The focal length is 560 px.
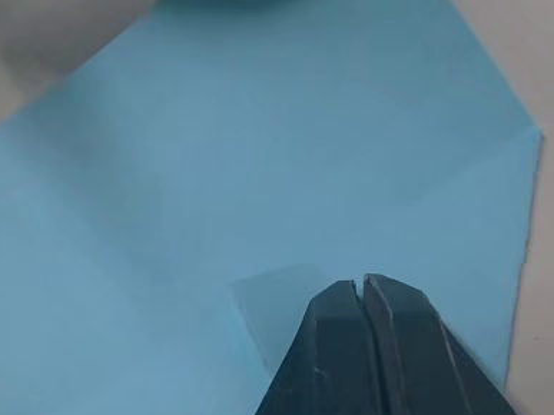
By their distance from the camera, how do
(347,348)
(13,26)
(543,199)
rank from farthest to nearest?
(13,26)
(543,199)
(347,348)

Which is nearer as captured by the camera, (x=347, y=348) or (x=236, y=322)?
(x=347, y=348)

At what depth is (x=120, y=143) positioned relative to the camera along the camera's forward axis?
0.13 m

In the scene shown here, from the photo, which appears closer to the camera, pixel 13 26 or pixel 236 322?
pixel 236 322

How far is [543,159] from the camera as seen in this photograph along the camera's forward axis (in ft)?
0.33

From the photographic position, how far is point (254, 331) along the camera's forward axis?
0.336ft

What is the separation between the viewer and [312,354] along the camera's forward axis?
6.8 centimetres

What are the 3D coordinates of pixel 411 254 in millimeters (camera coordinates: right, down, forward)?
(25, 9, 102)

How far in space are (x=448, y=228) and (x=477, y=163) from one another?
0.01m

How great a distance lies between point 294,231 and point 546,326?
0.161 ft

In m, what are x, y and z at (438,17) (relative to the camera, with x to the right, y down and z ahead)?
(0.035, -0.041, 0.120)

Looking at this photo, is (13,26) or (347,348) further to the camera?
(13,26)

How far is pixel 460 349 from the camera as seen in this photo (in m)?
0.07

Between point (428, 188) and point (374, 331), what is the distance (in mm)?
43

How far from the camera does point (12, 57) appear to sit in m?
0.18

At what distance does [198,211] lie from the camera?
0.12 m

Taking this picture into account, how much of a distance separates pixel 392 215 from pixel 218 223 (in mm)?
36

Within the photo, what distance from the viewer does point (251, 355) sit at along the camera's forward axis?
0.329 ft

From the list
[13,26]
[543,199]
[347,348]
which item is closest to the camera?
[347,348]

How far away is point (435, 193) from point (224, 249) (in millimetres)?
43

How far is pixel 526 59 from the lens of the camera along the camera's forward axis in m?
0.11

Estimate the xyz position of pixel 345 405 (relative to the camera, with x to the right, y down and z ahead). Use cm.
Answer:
(0.8, 2.2, 6.2)
